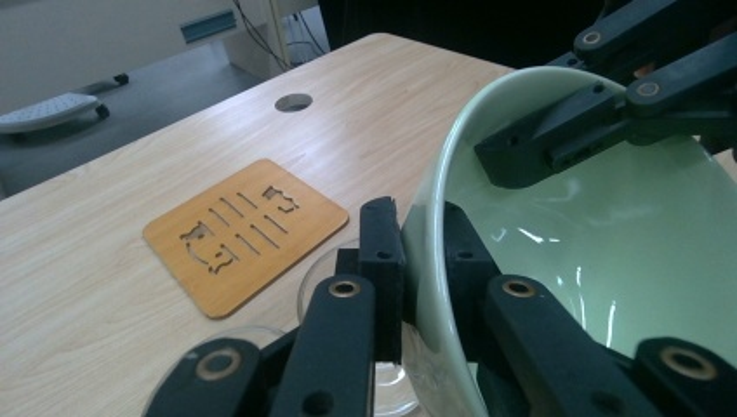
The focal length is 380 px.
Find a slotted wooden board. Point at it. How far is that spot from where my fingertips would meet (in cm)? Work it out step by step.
Where the fingertips would meet: pixel (401, 233), depth ≈ 11.4 cm
Slotted wooden board: pixel (239, 233), depth ≈ 32.9 cm
Forward = object depth − fingertip depth = 32.9 − 11.4 = 21.5 cm
Right of the fingertips ≈ -12.4 cm
Down from the fingertips ≈ 1.5 cm
Straight-line distance = √(forward² + right² + down²) = √(21.5² + (-12.4)² + 1.5²) = 24.9 cm
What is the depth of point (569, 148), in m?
0.10
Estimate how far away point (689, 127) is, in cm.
10.2
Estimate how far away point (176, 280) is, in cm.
30.0
